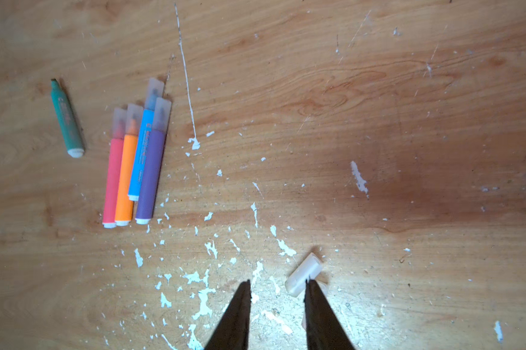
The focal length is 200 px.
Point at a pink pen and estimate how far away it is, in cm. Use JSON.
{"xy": [118, 128], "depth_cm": 24.6}
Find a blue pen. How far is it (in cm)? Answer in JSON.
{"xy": [155, 84], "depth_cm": 23.8}
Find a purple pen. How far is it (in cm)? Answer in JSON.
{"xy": [155, 151], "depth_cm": 23.0}
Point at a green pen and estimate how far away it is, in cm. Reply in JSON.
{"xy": [66, 118], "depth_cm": 27.4}
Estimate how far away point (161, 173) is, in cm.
23.7
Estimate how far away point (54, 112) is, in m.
0.297
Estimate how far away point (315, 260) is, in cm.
17.3
